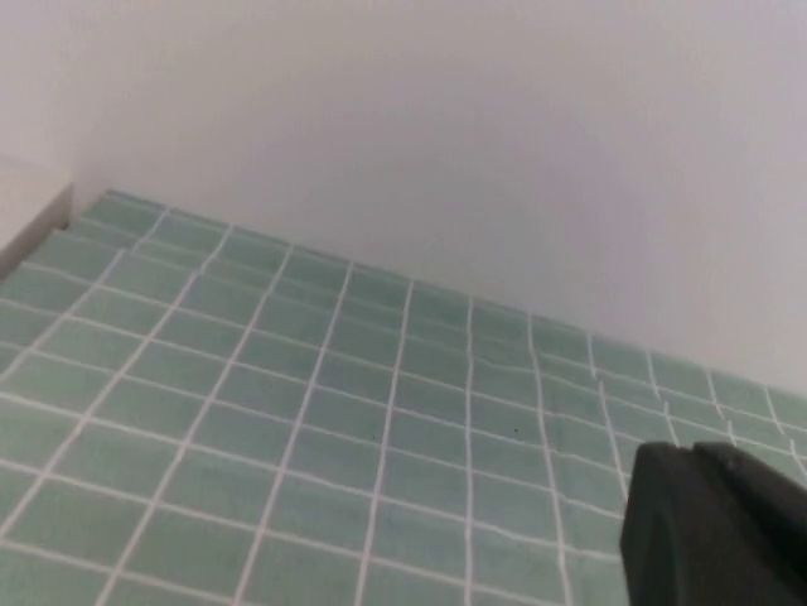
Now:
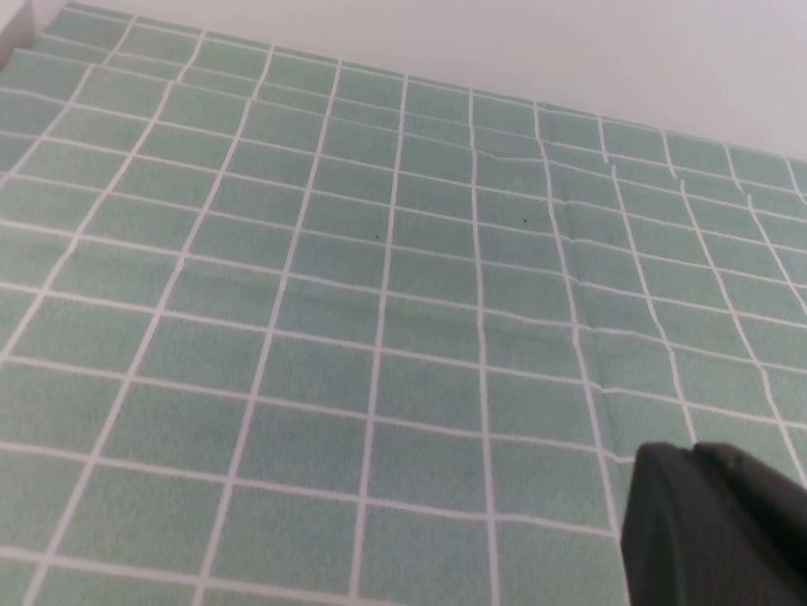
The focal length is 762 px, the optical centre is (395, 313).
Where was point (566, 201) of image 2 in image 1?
[556, 413]
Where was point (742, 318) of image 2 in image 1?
hidden
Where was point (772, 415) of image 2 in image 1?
out of view
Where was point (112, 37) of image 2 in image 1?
[145, 225]
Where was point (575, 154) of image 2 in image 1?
[565, 367]
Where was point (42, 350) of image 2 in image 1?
[36, 535]
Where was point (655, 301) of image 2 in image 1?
hidden
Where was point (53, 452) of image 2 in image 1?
out of view
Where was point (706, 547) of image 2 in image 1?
on the gripper
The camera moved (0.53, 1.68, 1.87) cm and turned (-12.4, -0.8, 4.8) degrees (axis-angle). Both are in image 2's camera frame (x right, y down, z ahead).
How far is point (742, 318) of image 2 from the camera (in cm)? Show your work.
In image 1: hidden, so can't triangulate
Depth ≈ 37.2 cm
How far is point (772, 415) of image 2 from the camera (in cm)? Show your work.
In image 1: out of view, so can't triangulate
Depth ≈ 32.2 cm
